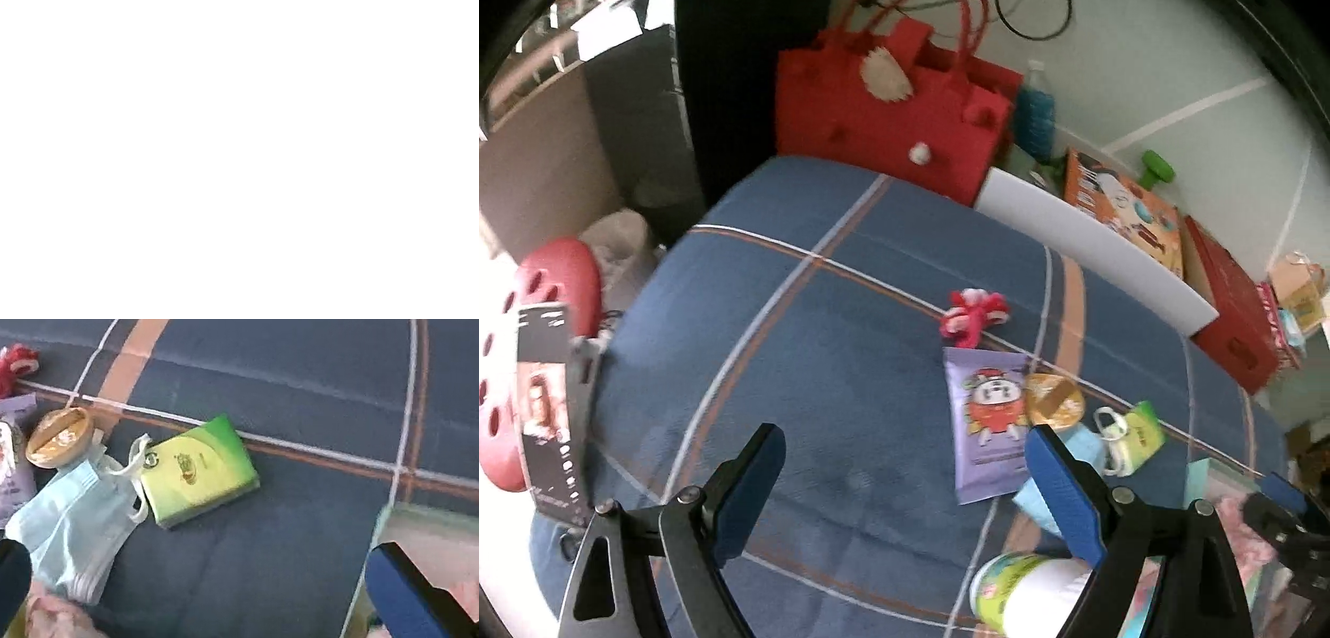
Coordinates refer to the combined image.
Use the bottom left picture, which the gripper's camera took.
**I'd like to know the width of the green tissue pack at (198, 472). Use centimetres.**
6.5 centimeters

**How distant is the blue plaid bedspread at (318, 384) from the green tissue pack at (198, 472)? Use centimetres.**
10.8 centimeters

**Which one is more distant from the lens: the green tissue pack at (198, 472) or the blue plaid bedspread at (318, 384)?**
the blue plaid bedspread

